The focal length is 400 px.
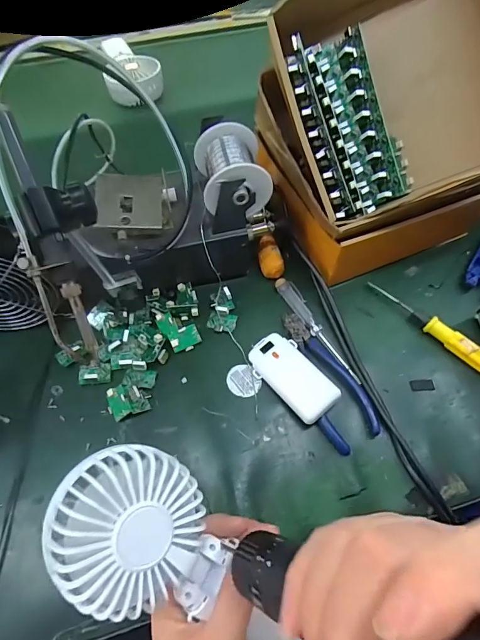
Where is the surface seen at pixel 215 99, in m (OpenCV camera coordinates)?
(-0.049, -0.448, 0.804)

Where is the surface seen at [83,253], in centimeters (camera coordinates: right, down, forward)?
(-14.0, -6.0, 35.4)

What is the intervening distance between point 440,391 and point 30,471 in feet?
1.305

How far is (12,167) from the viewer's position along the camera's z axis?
27.0cm

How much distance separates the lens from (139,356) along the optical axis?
0.412m

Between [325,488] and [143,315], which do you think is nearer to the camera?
[325,488]

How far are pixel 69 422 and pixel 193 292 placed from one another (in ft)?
0.589

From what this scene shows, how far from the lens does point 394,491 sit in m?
0.348

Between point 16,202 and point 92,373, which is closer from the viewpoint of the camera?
point 16,202

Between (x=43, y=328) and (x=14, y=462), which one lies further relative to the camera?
(x=43, y=328)

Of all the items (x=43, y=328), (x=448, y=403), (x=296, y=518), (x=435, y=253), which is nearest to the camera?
(x=296, y=518)

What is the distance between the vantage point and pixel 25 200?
0.273 metres

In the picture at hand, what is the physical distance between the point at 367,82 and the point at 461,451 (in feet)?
1.165

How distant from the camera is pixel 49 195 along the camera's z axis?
28.3 cm

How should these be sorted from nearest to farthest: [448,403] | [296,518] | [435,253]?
[296,518], [448,403], [435,253]

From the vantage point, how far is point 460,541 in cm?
11.1

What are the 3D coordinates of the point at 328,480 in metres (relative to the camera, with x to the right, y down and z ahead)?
(0.080, 0.143, 0.355)

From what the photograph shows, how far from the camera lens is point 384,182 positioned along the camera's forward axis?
0.394m

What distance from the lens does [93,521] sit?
0.687ft

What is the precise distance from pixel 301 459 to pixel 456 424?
0.154 m

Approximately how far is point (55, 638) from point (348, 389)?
0.313m

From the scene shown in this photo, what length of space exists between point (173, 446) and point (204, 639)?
0.157m

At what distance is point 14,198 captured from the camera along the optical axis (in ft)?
0.884
